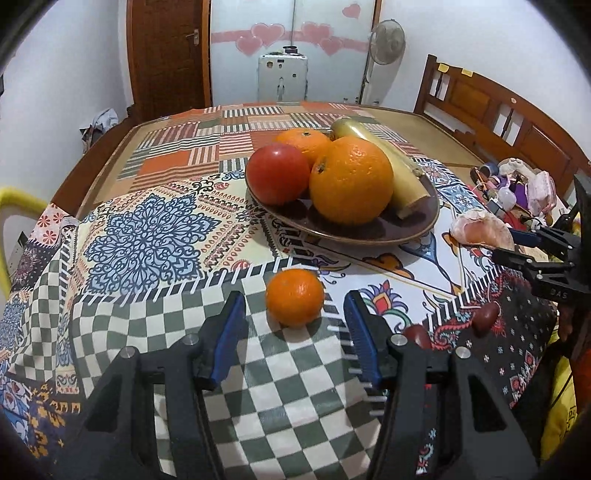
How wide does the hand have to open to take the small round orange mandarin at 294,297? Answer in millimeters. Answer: 33 millimeters.
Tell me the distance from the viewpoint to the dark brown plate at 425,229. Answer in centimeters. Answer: 16.4 centimeters.
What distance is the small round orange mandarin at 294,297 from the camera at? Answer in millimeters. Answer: 118 millimeters.
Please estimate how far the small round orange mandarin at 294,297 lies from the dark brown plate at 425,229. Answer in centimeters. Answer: 12.2 centimeters.
